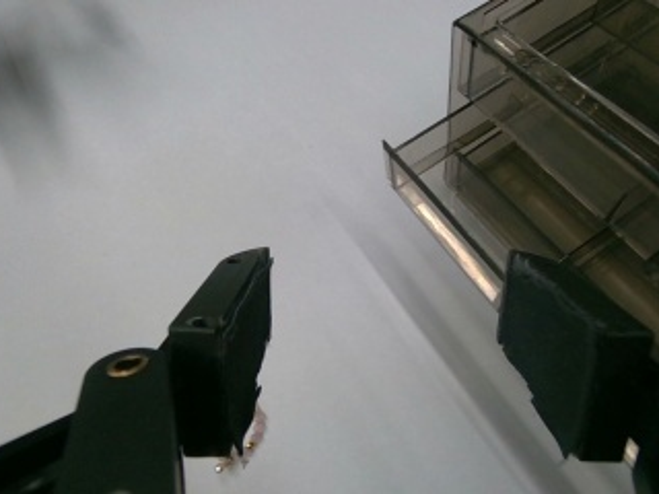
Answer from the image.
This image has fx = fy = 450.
Please verify whether the lens is less than 6 inches from pixel [571, 425].

yes

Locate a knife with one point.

knife not found

